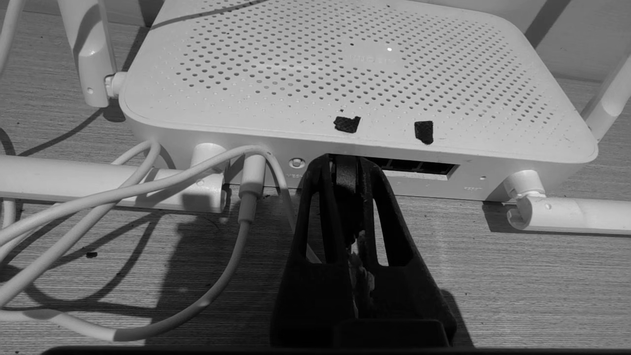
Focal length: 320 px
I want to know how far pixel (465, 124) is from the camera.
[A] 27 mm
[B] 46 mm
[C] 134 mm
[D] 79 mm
[C] 134 mm
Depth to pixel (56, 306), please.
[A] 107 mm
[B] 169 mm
[A] 107 mm
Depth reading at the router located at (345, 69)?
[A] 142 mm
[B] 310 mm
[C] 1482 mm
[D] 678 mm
[A] 142 mm
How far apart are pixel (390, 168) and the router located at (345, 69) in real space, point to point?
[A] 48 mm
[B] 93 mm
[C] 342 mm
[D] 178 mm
[A] 48 mm
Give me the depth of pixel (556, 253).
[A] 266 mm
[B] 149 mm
[B] 149 mm
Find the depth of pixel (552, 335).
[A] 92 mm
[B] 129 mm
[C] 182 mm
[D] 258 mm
[B] 129 mm
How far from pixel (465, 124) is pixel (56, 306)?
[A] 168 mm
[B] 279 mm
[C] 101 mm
[A] 168 mm
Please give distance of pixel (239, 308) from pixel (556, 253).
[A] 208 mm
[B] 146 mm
[B] 146 mm
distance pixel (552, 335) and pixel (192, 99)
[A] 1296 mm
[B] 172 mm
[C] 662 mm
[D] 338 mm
[B] 172 mm
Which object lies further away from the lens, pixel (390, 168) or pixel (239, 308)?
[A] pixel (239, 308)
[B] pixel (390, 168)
[B] pixel (390, 168)
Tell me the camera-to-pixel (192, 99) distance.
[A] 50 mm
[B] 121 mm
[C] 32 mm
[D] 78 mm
[B] 121 mm
